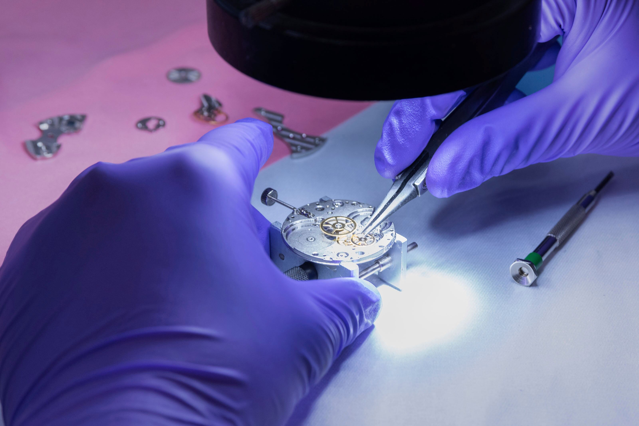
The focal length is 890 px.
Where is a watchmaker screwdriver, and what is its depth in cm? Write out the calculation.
Location: (555, 237)
Endpoints: (516, 281), (613, 173)
Apparent size = √((613 − 516)² + (281 − 173)²) = 145 px
Physical size ≈ 4.7 cm
Depth = focal length × physical size / apparent size = 890 × 4.7 / 145 = 28.8 cm
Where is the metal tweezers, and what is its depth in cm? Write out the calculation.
Location: (447, 126)
Endpoints: (361, 232), (555, 38)
Apparent size = √((555 − 361)² + (232 − 38)²) = 274 px
Physical size ≈ 9.0 cm
Depth = focal length × physical size / apparent size = 890 × 9.0 / 274 = 29.2 cm
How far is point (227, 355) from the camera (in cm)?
22.4
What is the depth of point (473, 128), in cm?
28.2
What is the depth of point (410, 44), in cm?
19.0
